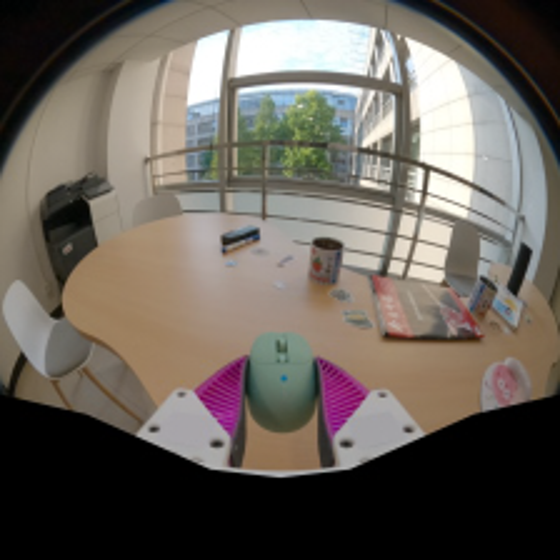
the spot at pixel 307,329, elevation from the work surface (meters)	0.000
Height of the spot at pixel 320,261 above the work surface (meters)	0.056
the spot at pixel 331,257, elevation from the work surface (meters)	0.070
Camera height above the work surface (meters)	0.261
